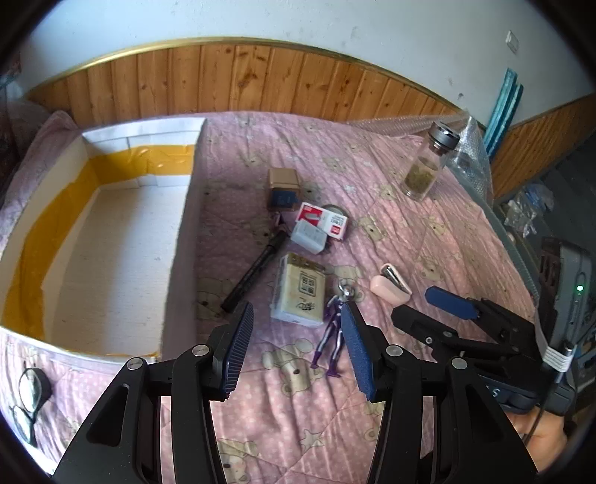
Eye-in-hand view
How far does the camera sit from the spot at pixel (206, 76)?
around 45.2 centimeters
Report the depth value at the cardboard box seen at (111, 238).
around 25.3 centimeters
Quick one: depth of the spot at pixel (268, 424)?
around 17.3 centimeters
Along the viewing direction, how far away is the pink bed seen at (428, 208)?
around 45.9 centimeters
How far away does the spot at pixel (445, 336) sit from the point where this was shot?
around 11.8 centimeters
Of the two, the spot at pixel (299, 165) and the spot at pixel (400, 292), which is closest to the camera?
the spot at pixel (400, 292)
